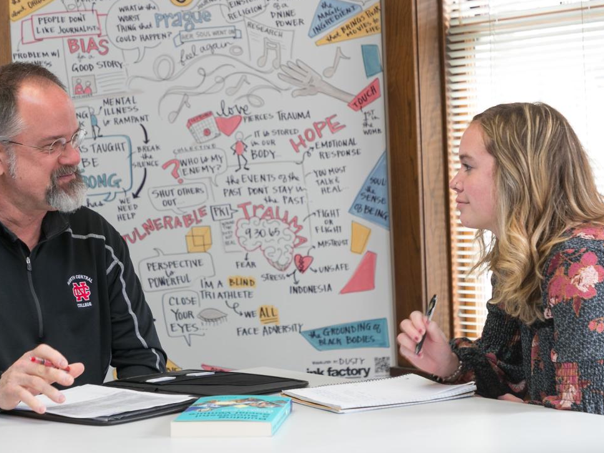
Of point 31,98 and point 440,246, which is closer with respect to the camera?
point 31,98

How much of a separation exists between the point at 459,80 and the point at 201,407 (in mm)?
1973

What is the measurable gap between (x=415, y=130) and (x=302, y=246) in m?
0.60

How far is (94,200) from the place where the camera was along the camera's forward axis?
11.0 ft

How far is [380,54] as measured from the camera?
320 centimetres

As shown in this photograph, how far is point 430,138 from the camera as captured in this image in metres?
3.16

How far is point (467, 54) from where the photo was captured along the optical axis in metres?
3.14

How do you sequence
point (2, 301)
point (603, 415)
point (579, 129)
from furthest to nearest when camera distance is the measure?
1. point (579, 129)
2. point (2, 301)
3. point (603, 415)

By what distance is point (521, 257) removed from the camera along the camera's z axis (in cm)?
182

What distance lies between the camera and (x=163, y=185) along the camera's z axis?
3.33 m

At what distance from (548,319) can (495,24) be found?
1.57 m

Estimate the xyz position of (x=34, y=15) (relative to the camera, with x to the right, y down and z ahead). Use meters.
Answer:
(-1.03, -0.82, 3.33)

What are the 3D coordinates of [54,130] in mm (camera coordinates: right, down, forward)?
(-633, -247, 2211)

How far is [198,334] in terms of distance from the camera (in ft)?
10.9

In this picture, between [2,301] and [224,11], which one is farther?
[224,11]

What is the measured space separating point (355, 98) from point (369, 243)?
53 centimetres

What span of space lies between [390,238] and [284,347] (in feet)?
1.87

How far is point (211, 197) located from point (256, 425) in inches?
75.1

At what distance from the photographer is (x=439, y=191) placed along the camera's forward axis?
319cm

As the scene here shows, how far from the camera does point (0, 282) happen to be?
2.09 meters

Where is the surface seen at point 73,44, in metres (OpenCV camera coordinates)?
(-0.88, -0.70, 3.33)

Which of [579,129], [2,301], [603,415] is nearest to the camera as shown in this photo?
[603,415]
